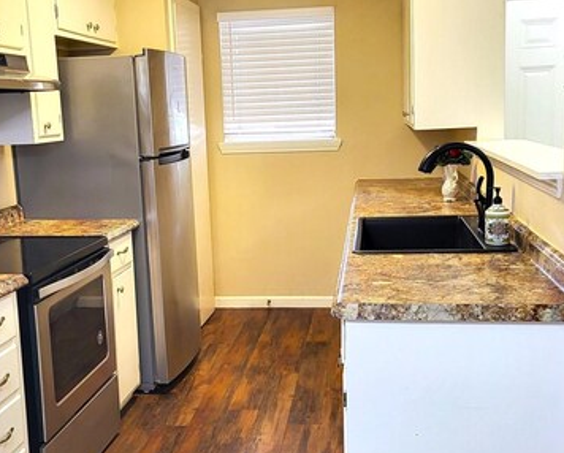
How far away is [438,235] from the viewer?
316cm

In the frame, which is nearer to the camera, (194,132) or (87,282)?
(87,282)

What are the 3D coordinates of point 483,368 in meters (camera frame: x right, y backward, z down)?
(0.51, -1.84, 0.36)

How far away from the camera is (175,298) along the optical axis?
3.75 m

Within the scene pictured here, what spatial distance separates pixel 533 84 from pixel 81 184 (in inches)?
118

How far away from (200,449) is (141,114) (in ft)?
5.10

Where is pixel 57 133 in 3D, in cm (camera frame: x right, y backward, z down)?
(-105, -334, -43)

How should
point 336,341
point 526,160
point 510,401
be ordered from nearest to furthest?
point 510,401, point 526,160, point 336,341

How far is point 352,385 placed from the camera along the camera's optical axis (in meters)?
1.89

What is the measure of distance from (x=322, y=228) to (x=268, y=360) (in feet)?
4.15

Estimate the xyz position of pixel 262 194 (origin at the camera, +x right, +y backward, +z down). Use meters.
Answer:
(-0.14, -5.07, -0.23)

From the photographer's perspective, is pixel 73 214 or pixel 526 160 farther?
pixel 73 214

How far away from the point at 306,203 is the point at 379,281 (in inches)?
118

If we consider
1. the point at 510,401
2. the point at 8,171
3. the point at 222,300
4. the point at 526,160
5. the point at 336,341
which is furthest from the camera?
the point at 222,300

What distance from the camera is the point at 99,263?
2.95m

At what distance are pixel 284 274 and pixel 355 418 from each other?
3.25 meters

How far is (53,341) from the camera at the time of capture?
8.25ft

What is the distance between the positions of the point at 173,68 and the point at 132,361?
150 cm

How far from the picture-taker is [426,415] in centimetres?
188

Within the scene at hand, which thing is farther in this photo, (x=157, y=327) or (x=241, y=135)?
(x=241, y=135)

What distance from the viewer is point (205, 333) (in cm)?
465

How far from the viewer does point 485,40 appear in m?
3.41

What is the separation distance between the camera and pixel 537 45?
15.5 ft
